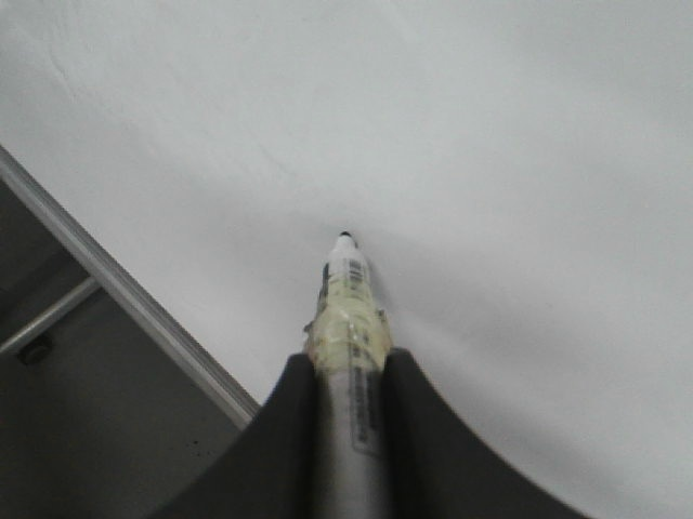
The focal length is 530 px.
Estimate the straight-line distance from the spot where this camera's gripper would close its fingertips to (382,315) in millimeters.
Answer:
60

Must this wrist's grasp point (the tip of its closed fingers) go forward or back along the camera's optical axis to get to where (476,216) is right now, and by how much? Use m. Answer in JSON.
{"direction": "forward", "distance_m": 0.043}

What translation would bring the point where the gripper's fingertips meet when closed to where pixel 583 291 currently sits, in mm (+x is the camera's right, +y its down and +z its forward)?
(64, -20, 31)

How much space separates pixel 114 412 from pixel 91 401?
0.184 ft

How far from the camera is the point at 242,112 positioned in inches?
8.10

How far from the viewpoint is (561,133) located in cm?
14.0

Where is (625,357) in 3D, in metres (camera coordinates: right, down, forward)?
(0.075, 0.030, 0.146)

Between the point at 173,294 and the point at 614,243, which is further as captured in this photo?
the point at 173,294

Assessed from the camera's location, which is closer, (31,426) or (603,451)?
(603,451)

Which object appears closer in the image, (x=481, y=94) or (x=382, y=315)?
(x=481, y=94)

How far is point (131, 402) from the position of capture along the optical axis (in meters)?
1.097

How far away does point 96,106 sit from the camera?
25.8 cm

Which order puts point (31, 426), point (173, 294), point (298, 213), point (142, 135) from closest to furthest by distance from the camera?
point (298, 213)
point (142, 135)
point (173, 294)
point (31, 426)

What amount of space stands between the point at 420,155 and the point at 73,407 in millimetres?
1154

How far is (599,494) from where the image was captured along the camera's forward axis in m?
0.163

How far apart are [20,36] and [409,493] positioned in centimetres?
30.9

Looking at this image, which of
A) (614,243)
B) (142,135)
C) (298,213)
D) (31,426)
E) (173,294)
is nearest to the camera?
(614,243)

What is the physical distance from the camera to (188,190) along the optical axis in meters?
0.236

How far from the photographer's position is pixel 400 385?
3.82 inches

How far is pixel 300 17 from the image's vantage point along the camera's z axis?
0.179 metres

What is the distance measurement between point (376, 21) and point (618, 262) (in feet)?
0.323

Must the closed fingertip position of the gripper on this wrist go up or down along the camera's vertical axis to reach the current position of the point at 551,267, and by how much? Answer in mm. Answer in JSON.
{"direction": "up", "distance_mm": 26}

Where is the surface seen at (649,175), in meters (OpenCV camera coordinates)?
(0.073, -0.018, 0.130)

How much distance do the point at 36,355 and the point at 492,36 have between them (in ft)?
4.079

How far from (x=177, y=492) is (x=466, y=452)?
1085 mm

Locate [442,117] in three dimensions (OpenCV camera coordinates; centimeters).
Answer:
(2.7, -3.9, 15.8)

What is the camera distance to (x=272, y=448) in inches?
3.07
